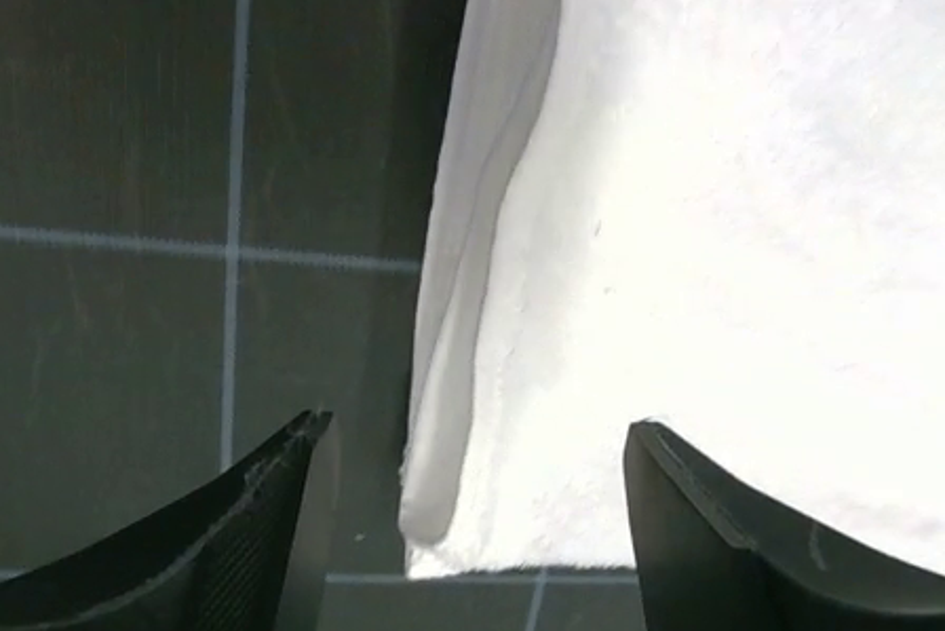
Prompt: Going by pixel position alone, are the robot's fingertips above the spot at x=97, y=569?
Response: Yes.

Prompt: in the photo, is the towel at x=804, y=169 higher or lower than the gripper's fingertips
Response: The towel at x=804, y=169 is higher in the photo.

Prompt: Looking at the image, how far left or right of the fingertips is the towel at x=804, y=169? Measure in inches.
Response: For the towel at x=804, y=169: 3.1 in to the right.

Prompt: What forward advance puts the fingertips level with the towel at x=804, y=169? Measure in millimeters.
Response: 78 mm forward.

